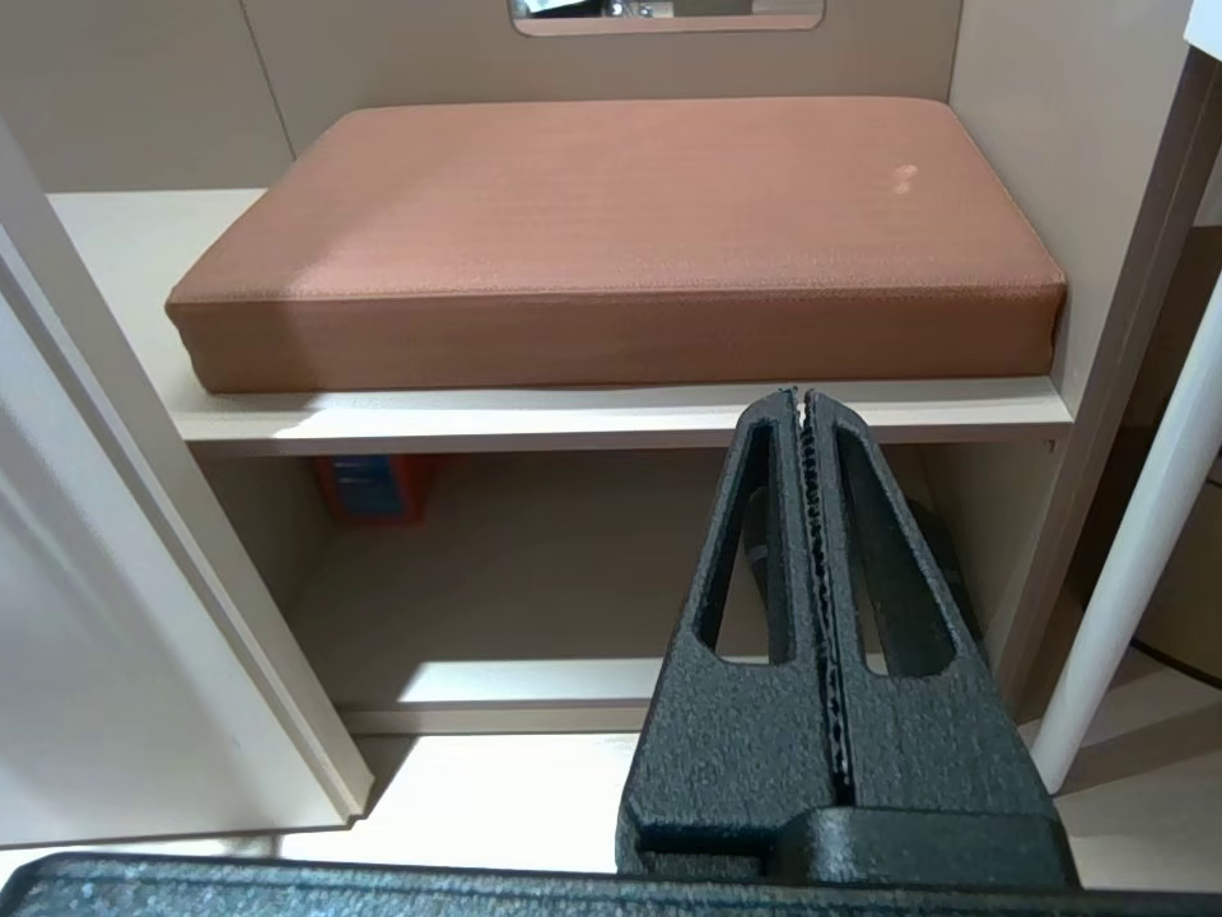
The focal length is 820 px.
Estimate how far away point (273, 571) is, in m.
0.914
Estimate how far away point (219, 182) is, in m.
0.999
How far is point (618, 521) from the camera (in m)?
1.049
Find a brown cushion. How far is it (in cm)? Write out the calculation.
Location: (684, 240)
Edge pixels: (206, 251), (1034, 233)
Apparent span = √((1034 − 206)² + (251 − 233)²) = 828 px
True span ≈ 67.4 cm
Distance = focal length × true span ÷ apparent span = 820 × 67.4 ÷ 828 = 66.7 cm
